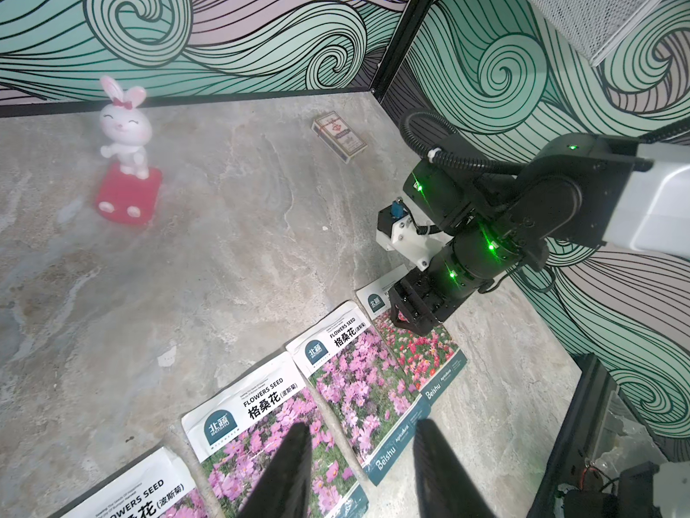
camera to the spot at pixel [37, 493] distance pls
Answer in a sentence. The camera sees the spot at pixel [37, 493] at a depth of 22.6 cm.
What's the distance from my viewpoint to the spot at pixel [586, 85]? Answer in a sentence. Seen from the camera, the spot at pixel [586, 85] lies at a depth of 44.1 cm.
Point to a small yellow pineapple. The camera can't see the small yellow pineapple from here.
Locate the white rabbit figurine and estimate the distance from the camera (centimeters). [126, 134], 30.5 cm
